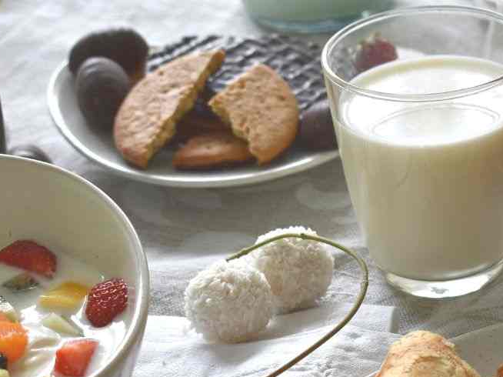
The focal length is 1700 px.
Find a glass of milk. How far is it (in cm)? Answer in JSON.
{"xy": [435, 142], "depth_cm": 67.6}
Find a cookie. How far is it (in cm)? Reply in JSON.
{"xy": [161, 105], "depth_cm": 79.7}
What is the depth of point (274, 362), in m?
0.65
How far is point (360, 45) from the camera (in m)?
0.73
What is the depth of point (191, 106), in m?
0.81
